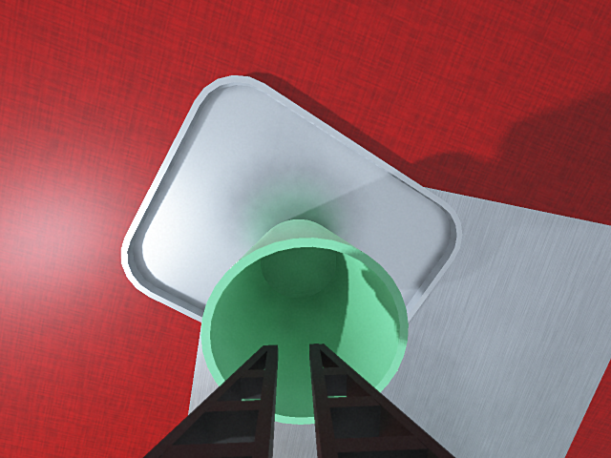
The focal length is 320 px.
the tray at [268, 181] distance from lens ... 17.7 cm.
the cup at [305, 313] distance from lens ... 17.5 cm.
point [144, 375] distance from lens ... 20.4 cm.
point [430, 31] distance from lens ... 16.7 cm.
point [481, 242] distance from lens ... 19.5 cm.
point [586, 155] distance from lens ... 18.7 cm.
